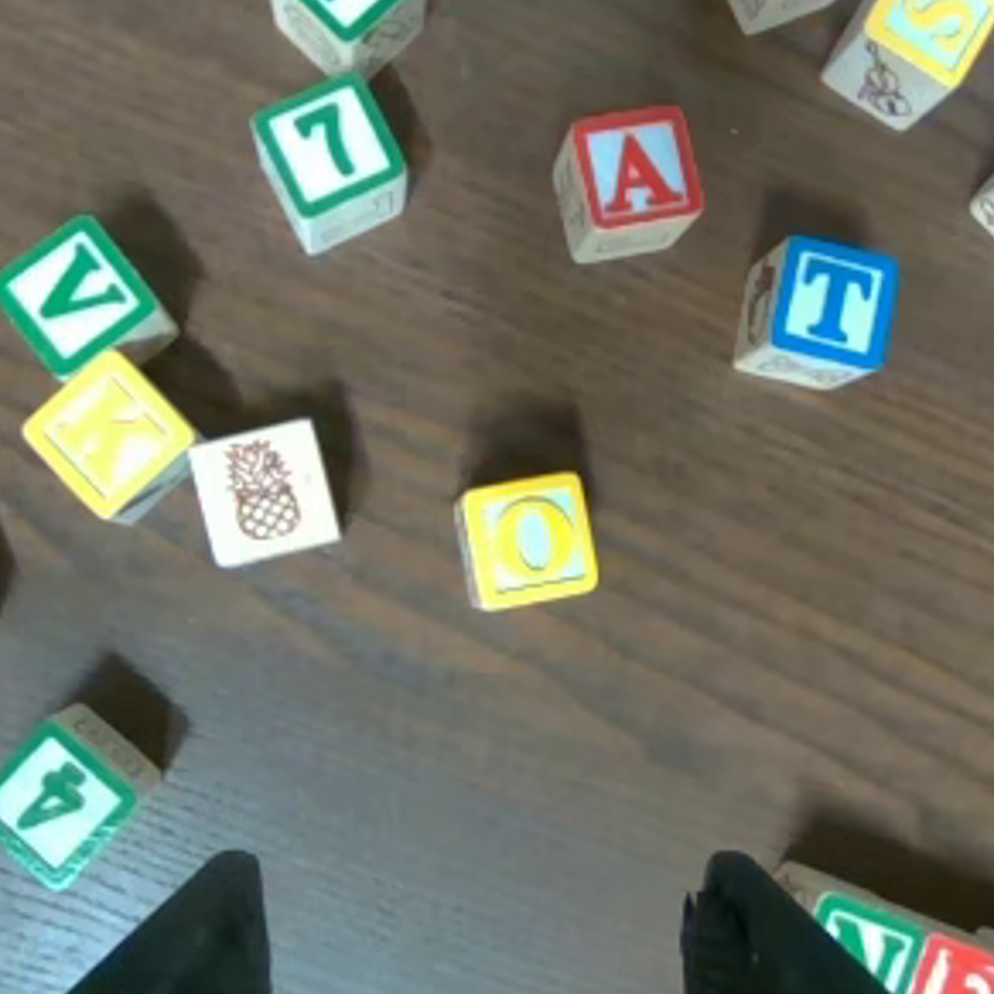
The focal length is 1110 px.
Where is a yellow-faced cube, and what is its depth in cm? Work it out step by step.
Position in the image: (524, 520)
Endpoints: (516, 481), (538, 602)
Span in pixels = √((538 − 516)² + (602 − 481)²) = 123 px
Actual span ≈ 3.0 cm
Distance from the camera = focal length × actual span / span in pixels = 1110 × 3.0 / 123 = 27.1 cm
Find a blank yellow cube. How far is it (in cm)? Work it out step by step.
Position in the image: (107, 432)
Endpoints: (63, 387), (167, 491)
Span in pixels = √((167 − 63)² + (491 − 387)²) = 147 px
Actual span ≈ 3.4 cm
Distance from the camera = focal length × actual span / span in pixels = 1110 × 3.4 / 147 = 25.7 cm
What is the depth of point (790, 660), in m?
0.307
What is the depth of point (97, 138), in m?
0.298
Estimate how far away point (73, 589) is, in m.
0.291
